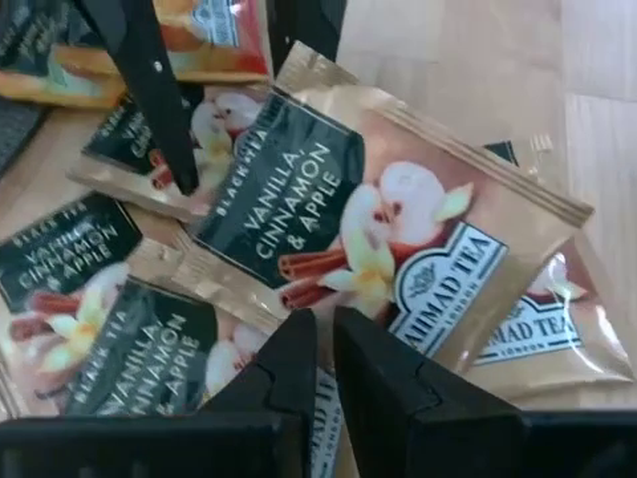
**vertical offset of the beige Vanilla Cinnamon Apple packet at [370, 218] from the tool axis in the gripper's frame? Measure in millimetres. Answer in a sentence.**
Jog 26 millimeters up.

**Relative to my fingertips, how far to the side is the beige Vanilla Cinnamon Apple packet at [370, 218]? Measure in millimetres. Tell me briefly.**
11 millimeters to the right, more or less.

